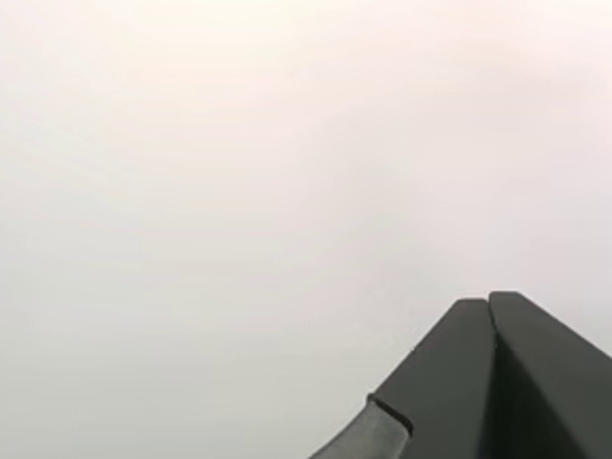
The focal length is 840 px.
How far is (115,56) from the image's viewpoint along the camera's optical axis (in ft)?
3.042

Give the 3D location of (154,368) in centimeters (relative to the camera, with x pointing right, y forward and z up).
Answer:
(-17.9, 104.2, -16.5)

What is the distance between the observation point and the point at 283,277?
1.019 meters

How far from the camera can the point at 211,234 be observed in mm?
996

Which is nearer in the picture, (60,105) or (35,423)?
(60,105)

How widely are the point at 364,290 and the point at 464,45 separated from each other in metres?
0.319

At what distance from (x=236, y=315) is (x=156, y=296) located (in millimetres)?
97

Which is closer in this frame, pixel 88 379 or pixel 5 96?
pixel 5 96

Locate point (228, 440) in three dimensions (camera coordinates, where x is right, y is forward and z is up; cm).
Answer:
(-9.4, 108.1, -26.3)

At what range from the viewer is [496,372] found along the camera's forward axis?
8.5 centimetres

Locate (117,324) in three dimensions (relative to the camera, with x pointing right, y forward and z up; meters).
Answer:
(-0.217, 1.022, -0.109)

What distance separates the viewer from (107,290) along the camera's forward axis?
1.008m

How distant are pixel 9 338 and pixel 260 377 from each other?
293 mm

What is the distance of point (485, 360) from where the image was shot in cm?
8.3

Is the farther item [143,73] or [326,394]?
[326,394]

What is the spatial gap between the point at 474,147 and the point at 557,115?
109mm

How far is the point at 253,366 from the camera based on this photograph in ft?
3.450

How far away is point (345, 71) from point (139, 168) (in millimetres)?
256

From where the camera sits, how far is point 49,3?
2.987 feet

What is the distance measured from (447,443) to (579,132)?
0.988 metres

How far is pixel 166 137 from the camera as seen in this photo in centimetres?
95.7
